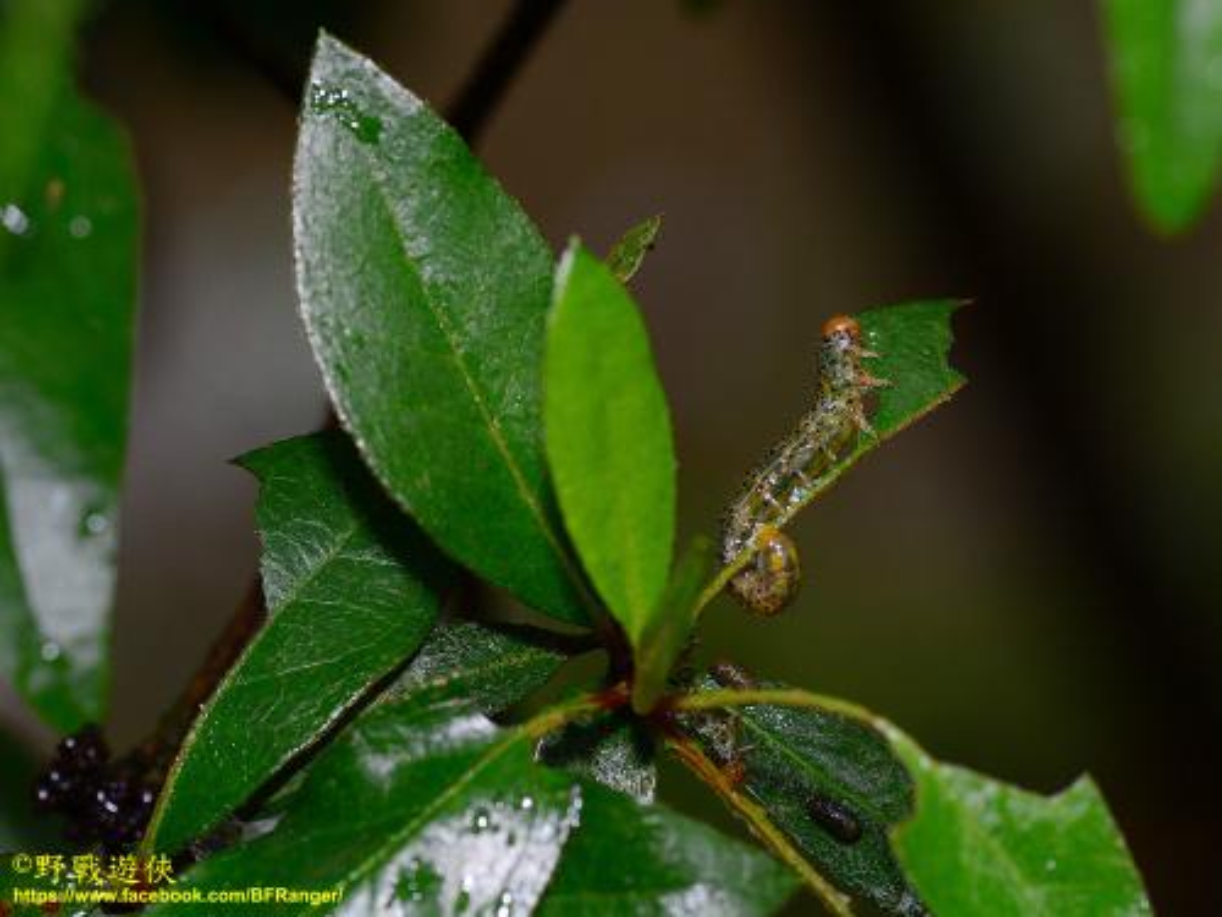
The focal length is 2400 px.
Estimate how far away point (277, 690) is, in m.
0.161
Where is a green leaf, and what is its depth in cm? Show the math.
Position in the image: (431, 321)
Endpoints: (328, 37), (553, 615)
Size in the image = √((553 - 328)² + (615 - 37)²) = 620 px
Actual size ≈ 4.0 cm
Depth = focal length · actual size / size in the image = 2400 · 4.0 / 620 = 15.5 cm
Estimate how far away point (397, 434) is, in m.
0.154
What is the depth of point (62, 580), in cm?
20.4
